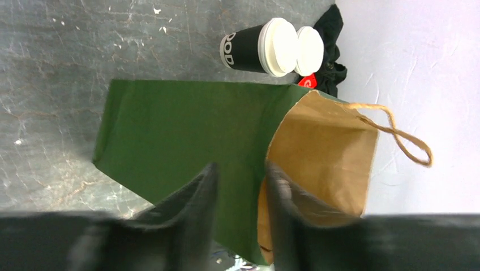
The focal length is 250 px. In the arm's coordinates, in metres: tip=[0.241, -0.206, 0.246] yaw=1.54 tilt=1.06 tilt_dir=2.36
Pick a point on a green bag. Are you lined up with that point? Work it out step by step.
Green bag: at (179, 124)
Where the gripper would land if lowered vertically: (240, 166)
Offset right in the image ≈ 0.012 m (measured in the arm's xy plane; from this camera angle, the point appears left of the landing spot)
Offset up in the image ≈ 0.018 m
Image right, in the arm's axes = (cos(yaw), sin(yaw)) = (cos(1.54), sin(1.54)) = (0.031, 1.000)
Image up, in the arm's axes = (-sin(yaw), cos(yaw)) = (-1.000, 0.031)
Move = offset right × image right + offset up × image up = 0.012 × (0.031, 1.000) + 0.018 × (-1.000, 0.031) = (-0.018, 0.013) m
Target = tip + move = (0.241, -0.206) + (-0.018, 0.013) = (0.223, -0.193) m
Distance to move = √((-0.018)² + 0.013²) = 0.022 m
Lined up (within 0.02 m)? 0.022 ≥ 0.02, so no
